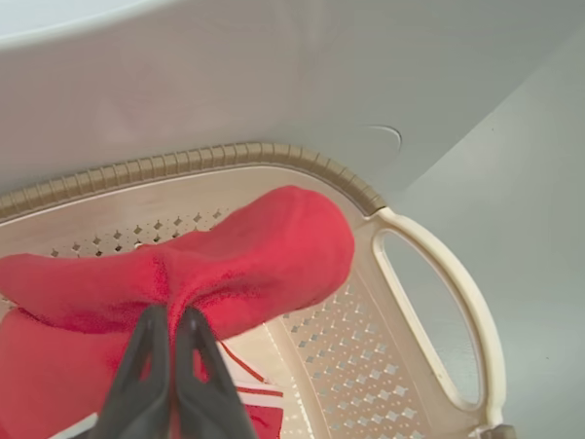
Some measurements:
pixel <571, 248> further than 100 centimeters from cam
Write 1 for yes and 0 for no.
0
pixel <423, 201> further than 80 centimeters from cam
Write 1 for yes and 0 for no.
0
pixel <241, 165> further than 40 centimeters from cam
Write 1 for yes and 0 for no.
0
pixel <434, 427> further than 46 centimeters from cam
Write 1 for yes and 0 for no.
0
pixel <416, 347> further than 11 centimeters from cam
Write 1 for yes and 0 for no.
1
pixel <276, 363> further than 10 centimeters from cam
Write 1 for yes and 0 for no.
1
